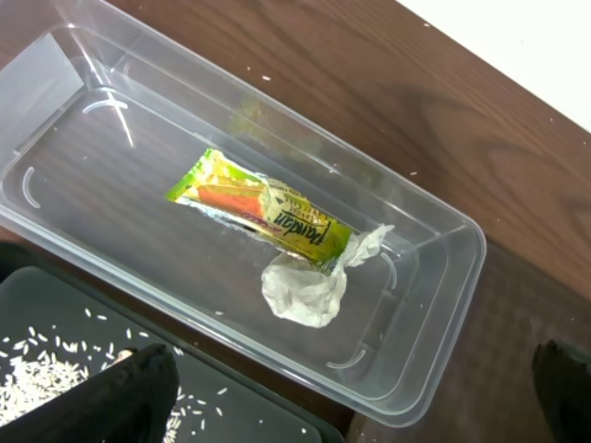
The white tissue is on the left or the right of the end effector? Left
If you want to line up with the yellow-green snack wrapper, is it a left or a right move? Left
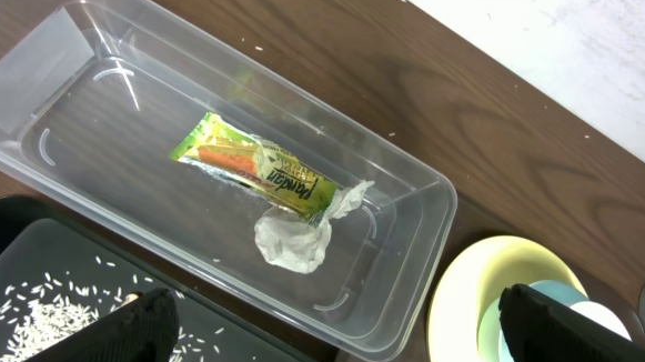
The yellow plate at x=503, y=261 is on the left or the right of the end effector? Right
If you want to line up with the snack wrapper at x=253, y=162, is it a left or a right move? Left
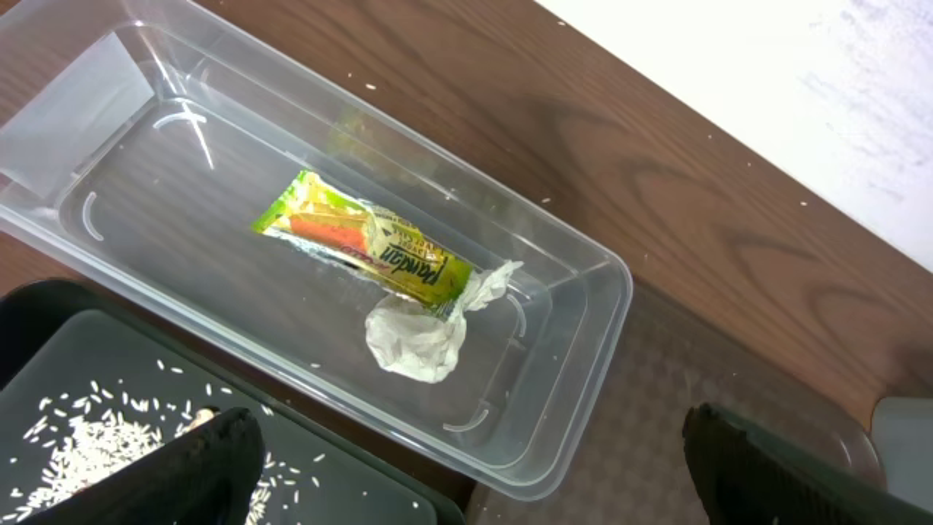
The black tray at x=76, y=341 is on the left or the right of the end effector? Left
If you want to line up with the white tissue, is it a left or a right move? Left
